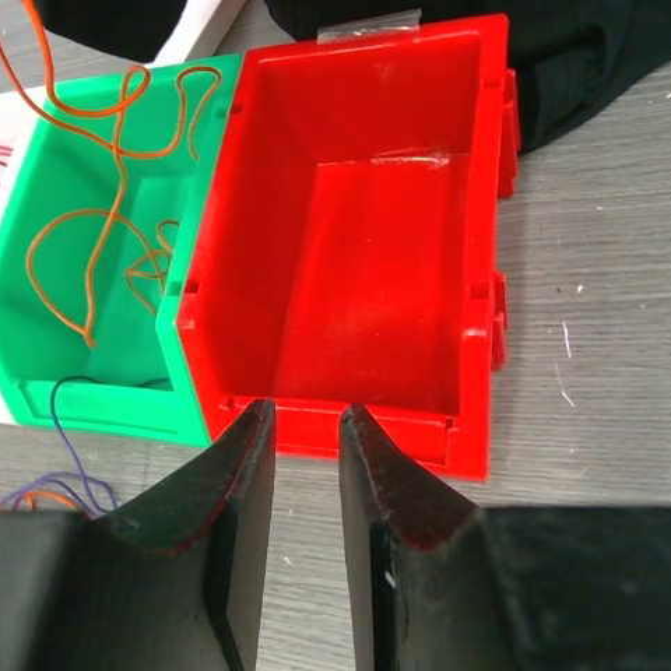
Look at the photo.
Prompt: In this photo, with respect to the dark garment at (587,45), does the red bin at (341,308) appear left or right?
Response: left

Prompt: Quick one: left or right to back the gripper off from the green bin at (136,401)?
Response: right

